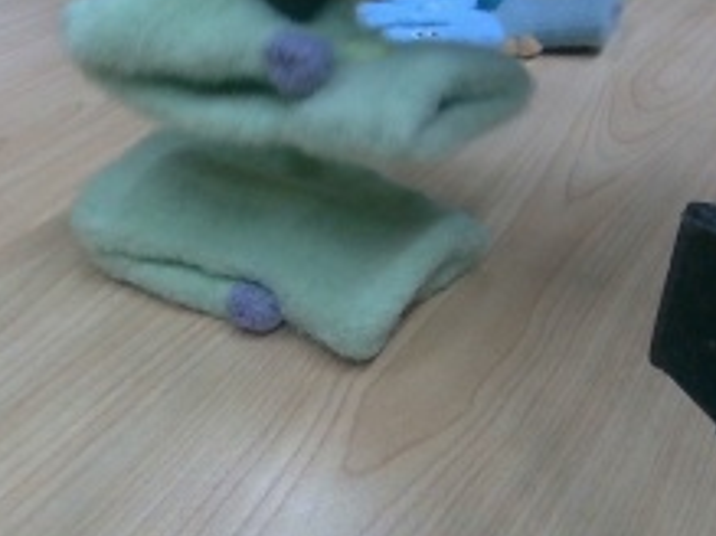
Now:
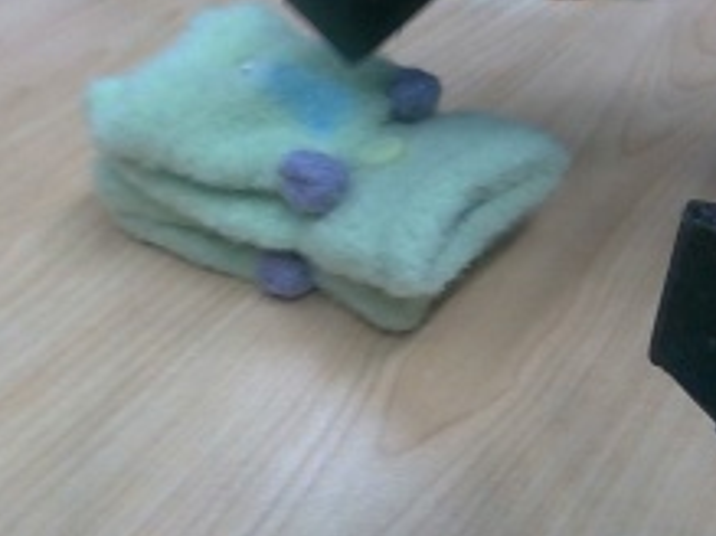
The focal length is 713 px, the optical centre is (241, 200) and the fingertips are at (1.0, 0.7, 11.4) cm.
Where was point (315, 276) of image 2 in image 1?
[284, 307]
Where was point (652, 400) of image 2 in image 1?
[594, 421]
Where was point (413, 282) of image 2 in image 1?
[378, 310]
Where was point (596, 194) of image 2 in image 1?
[543, 236]
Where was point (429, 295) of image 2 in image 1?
[390, 326]
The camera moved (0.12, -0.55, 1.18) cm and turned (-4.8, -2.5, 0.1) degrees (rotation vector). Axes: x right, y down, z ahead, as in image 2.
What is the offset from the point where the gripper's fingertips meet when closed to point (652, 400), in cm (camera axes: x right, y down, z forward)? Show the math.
Same point in image 1: (594, 421)
Lens distortion: small
Corrected for the turn = (594, 421) rotated by (4.8, 2.5, -0.1) degrees = (626, 361)
Parallax in y = 361 - 400 = -39 px
Pixels from centre = 361 - 200 = 161 px
Depth = (focal length · move down - pixels from centre · move ahead) / parallax = (713 · (-0.55) - 161 · 1.18) / (-39) = (-392.15 - 189.98) / (-39) = -582.13 / (-39) = 14.9 cm
Right of the camera = (x - centre x) · depth / focal length = (652 - 241) · 14.9 / 713 = 8.6 cm
Down from the camera = (y - centre y) · depth / focal length = (400 - 200) · 14.9 / 713 = 4.2 cm
From the fingertips = (right, down, depth) - fingertips = (8.6, 4.2, 14.9) - (1.0, 0.7, 11.4) = (7.6, 3.5, 3.5) cm
Between the fingers? no
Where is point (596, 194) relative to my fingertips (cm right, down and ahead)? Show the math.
Same point in image 1: (543, 236)
Lens distortion: small
Corrected for the turn = (543, 236) rotated by (4.8, 2.5, -0.1) degrees = (580, 176)
Parallax in y = 176 - 194 = -18 px
Pixels from centre = 176 - 200 = -24 px
Depth = (focal length · move down - pixels from centre · move ahead) / parallax = (713 · (-0.55) - (-24) · 1.18) / (-18) = (-392.15 - (-28.32)) / (-18) = -363.83 / (-18) = 20.2 cm
Right of the camera = (x - centre x) · depth / focal length = (596 - 241) · 20.2 / 713 = 10.1 cm
Down from the camera = (y - centre y) · depth / focal length = (194 - 200) · 20.2 / 713 = -0.2 cm
From the fingertips = (right, down, depth) - fingertips = (10.1, -0.2, 20.2) - (1.0, 0.7, 11.4) = (9.1, -0.9, 8.8) cm
Between the fingers? no
